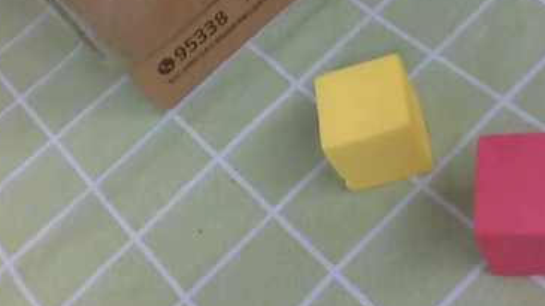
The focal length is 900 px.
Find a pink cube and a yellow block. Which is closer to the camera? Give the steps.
Pink cube: at (532, 194), depth ≈ 29.5 cm
Yellow block: at (374, 133), depth ≈ 33.3 cm
Compare the depths: 29.5 < 33.3
Closer to the camera: pink cube
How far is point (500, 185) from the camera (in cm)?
30.0
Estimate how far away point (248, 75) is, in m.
0.417
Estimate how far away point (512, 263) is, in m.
0.310
